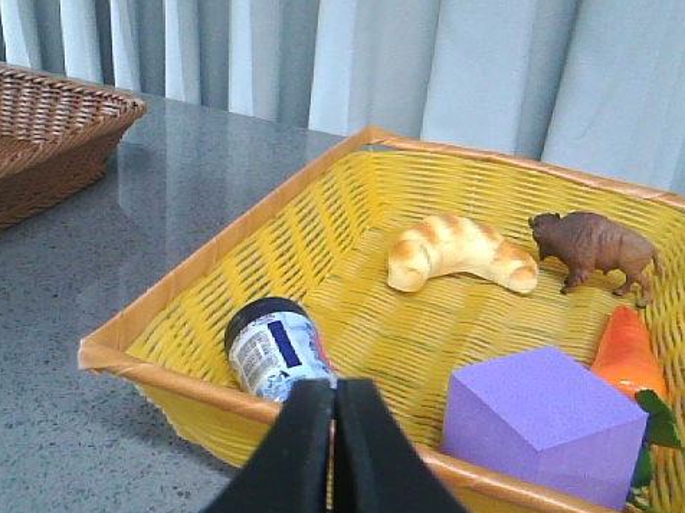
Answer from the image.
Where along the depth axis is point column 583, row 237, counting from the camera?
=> 43.0 centimetres, roughly.
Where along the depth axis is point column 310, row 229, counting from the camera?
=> 42.9 centimetres, roughly.
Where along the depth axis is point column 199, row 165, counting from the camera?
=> 61.1 centimetres, roughly.
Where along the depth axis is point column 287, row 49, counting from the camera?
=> 70.5 centimetres, roughly.
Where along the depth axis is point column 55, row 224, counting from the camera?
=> 50.1 centimetres, roughly.
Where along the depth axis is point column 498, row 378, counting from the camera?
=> 29.1 centimetres, roughly.
